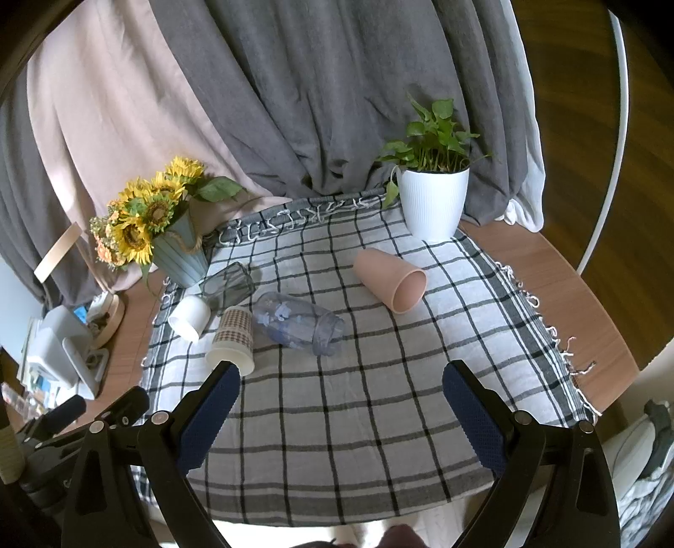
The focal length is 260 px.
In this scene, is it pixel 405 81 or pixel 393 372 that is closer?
pixel 393 372

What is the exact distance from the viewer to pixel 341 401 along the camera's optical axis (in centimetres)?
31.6

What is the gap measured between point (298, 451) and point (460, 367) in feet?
0.877

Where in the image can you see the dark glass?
(228, 285)

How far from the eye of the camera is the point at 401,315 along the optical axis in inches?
15.51

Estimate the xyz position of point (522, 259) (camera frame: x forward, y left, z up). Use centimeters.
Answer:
(43.0, -36.6, 6.2)

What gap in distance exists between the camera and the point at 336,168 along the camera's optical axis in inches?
21.90

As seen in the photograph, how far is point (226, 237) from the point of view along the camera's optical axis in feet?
2.027

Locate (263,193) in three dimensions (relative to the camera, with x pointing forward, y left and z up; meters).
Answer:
(0.631, 0.205, 0.253)

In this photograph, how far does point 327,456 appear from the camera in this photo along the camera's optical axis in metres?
0.266

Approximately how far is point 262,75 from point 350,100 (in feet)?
0.609

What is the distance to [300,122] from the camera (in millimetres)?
460

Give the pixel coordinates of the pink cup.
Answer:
(390, 279)

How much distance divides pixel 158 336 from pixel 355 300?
42.1 centimetres

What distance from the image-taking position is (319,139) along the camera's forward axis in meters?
0.519

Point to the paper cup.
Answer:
[233,339]

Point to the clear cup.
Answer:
(301, 325)

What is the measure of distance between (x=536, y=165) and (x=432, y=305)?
0.408m

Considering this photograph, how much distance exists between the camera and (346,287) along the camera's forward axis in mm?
453

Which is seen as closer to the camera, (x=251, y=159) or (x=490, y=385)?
(x=490, y=385)

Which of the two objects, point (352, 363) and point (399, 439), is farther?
point (352, 363)

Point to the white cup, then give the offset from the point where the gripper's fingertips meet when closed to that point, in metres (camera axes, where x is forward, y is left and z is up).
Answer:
(190, 317), offset (0.266, 0.262, -0.012)
